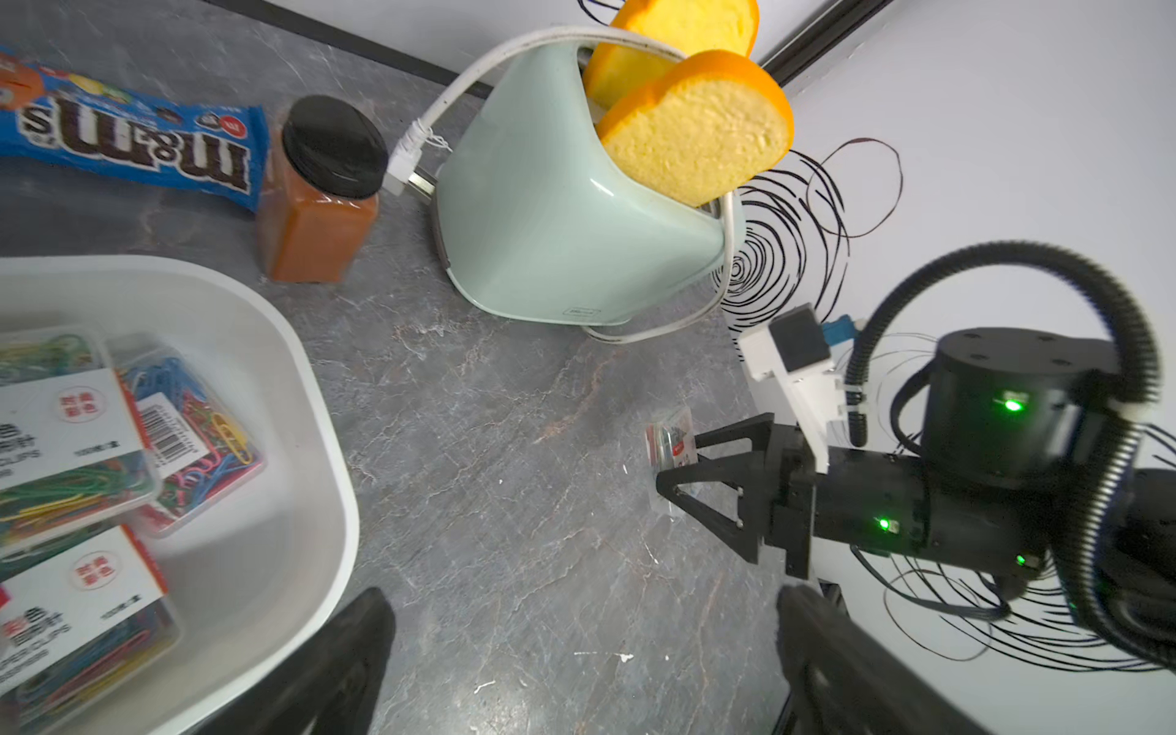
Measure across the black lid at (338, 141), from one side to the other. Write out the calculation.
Real size ~ 4.3 cm
Opposite edges: (316, 187), (355, 108)
Size in the image = sqrt((355 - 316)**2 + (187 - 108)**2) = 88 px
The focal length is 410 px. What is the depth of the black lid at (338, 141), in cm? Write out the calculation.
Depth = focal length * real size / size in the image = 410 * 4.3 / 88 = 20.0 cm
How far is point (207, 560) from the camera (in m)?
0.195
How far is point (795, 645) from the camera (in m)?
0.087
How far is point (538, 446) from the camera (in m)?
0.349
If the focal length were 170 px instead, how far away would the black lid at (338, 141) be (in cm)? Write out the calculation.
Depth = focal length * real size / size in the image = 170 * 4.3 / 88 = 8.3 cm
